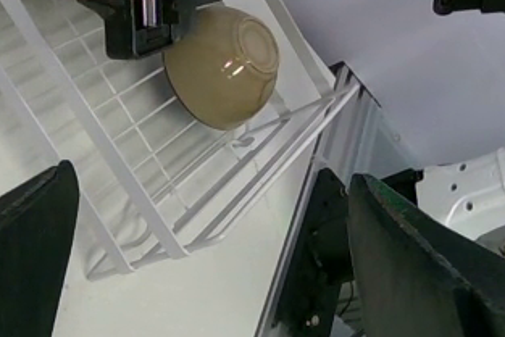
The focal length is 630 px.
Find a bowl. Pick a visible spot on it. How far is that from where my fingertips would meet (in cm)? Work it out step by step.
Where the fingertips would meet: at (211, 184), depth ≈ 14.9 cm
Bowl: at (223, 68), depth ≈ 51.3 cm
Forward = object depth - fingertip depth = 51.3 - 14.9 = 36.4 cm
Right of the fingertips ≈ -0.5 cm
Down from the fingertips ≈ -5.0 cm
Straight-line distance = √(forward² + right² + down²) = √(36.4² + (-0.5)² + (-5.0)²) = 36.7 cm
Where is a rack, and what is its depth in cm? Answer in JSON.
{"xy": [168, 181], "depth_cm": 52.8}
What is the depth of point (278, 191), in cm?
66.2
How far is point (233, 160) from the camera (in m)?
0.619
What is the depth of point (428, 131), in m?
0.900
